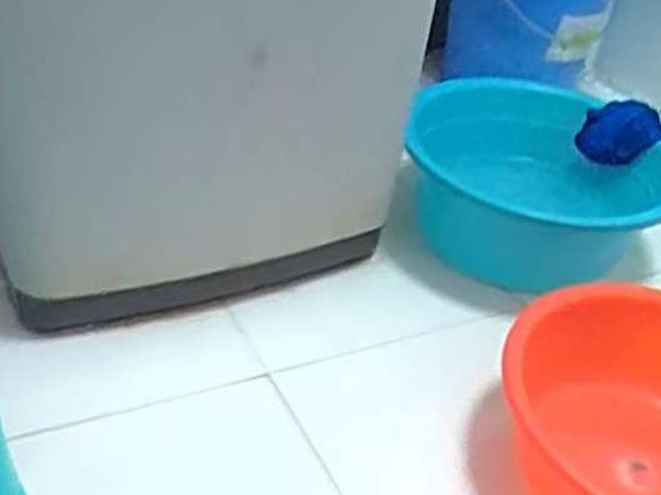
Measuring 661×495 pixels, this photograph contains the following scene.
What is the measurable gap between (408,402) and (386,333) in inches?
4.37

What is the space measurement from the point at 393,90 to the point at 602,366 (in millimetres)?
434

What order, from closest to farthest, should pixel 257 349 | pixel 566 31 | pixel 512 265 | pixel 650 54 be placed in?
pixel 257 349 → pixel 512 265 → pixel 566 31 → pixel 650 54

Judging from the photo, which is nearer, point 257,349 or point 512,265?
point 257,349

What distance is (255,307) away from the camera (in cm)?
125.3

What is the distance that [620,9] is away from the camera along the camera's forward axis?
6.052 feet

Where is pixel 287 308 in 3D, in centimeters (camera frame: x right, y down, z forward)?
(-6.0, 8.6, 126.3)

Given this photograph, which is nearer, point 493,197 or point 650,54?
point 493,197

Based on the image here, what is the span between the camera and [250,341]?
1.190 meters

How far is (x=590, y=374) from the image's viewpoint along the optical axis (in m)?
1.131

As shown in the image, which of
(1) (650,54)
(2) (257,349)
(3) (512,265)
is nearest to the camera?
(2) (257,349)

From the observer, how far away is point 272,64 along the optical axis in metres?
1.054

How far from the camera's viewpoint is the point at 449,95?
154.4cm

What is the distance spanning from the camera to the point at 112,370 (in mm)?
1102

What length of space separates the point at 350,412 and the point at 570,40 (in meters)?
0.961

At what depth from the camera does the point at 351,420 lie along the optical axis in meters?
1.141

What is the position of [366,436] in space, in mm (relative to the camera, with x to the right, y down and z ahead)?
(46, 238, 1134)

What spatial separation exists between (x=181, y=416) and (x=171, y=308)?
18.7cm

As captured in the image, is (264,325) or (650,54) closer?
(264,325)

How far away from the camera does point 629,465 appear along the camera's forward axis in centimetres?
109.5

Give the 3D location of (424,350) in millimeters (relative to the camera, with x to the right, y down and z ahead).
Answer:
(128, 141, 1235)

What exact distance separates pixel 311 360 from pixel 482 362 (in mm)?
232

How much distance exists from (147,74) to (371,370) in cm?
47.8
